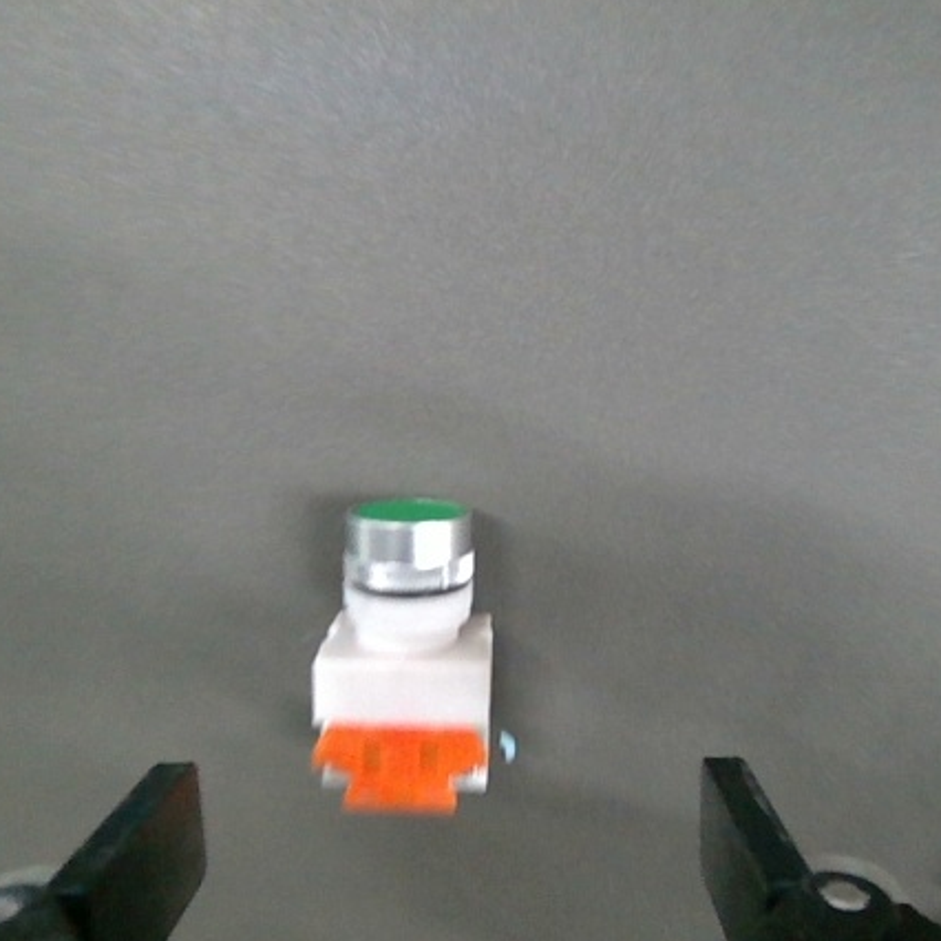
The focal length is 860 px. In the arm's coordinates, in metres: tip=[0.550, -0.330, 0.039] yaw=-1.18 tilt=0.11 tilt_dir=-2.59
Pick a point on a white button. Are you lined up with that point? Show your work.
White button: at (403, 654)
Going straight down, the gripper lands at: (457, 771)
Gap right in the image ≈ -0.011 m
Gap up in the image ≈ 0.026 m
Image right, in the arm's axes = (cos(yaw), sin(yaw)) = (cos(-1.18), sin(-1.18)) = (0.381, -0.925)
Image up, in the arm's axes = (-sin(yaw), cos(yaw)) = (0.925, 0.381)
Move = gap right × image right + gap up × image up = -0.011 × (0.381, -0.925) + 0.026 × (0.925, 0.381) = (0.020, 0.020) m
New position = tip + move = (0.550, -0.330) + (0.020, 0.020) = (0.570, -0.310) m
Distance to move = √(0.020² + 0.020²) = 0.028 m
Lined up (within 0.02 m)? 0.028 ≥ 0.02, so no
